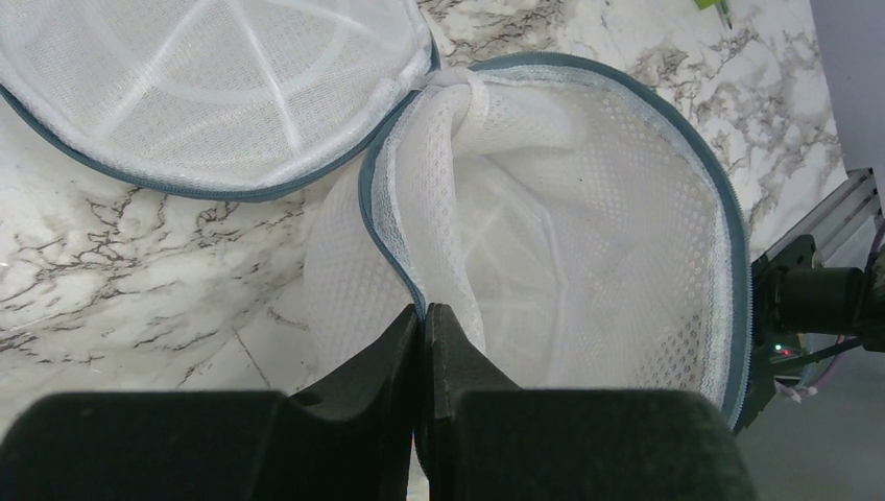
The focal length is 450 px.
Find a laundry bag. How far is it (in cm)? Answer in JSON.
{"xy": [532, 208], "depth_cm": 27.3}
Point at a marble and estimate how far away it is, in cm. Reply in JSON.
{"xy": [151, 291], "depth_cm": 18.1}
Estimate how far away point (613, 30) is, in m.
0.341
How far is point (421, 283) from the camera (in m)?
0.142
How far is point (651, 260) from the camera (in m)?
0.195
